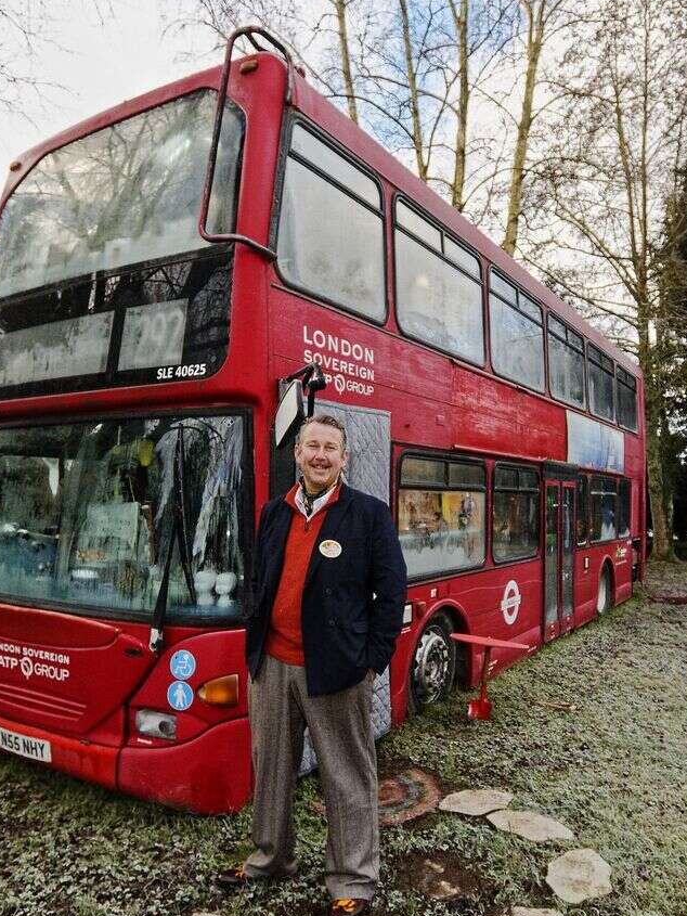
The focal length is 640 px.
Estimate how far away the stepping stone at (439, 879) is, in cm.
289.6
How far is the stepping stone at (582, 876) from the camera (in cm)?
291.2
